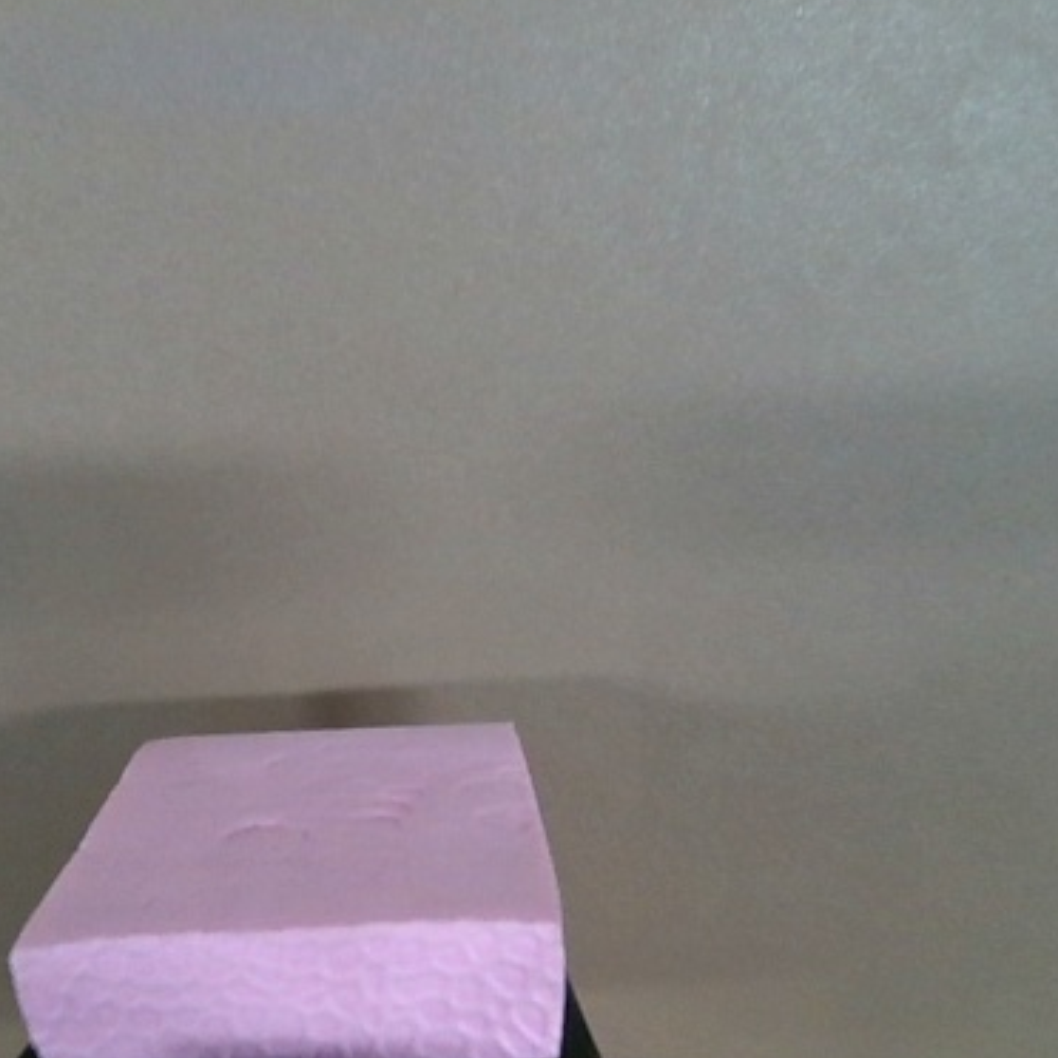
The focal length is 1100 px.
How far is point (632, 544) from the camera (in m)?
0.212
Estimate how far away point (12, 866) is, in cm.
23.1
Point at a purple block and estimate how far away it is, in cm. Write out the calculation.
Pixel: (288, 968)
Edges: (26, 1017), (560, 994)
Span in pixels = √((560 - 26)² + (1017 - 994)²) = 534 px
Real span ≈ 5.6 cm
Depth = focal length × real span / span in pixels = 1100 × 5.6 / 534 = 11.5 cm
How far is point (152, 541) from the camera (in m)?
0.213
